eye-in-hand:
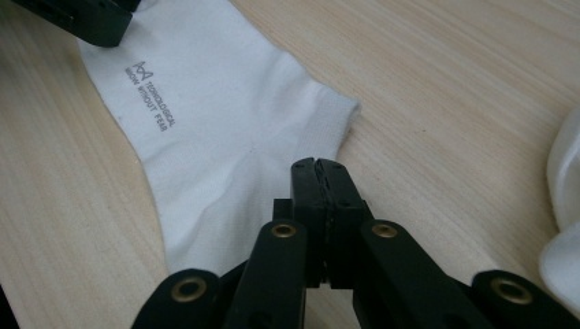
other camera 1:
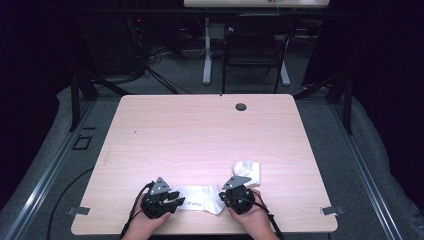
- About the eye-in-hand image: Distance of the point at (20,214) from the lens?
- 4.7 inches.
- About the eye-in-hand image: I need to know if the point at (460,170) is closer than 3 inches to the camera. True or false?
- False.
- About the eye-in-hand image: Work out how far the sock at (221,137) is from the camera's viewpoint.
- 4.9 inches.
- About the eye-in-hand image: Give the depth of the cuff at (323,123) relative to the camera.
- 4.3 inches.
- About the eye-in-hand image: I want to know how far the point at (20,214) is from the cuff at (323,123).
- 5.0 inches.
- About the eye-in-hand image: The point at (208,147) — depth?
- 5.0 inches.
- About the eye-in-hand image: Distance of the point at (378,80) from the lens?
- 5.5 inches.
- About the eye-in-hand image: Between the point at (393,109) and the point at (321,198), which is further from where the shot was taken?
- The point at (393,109).
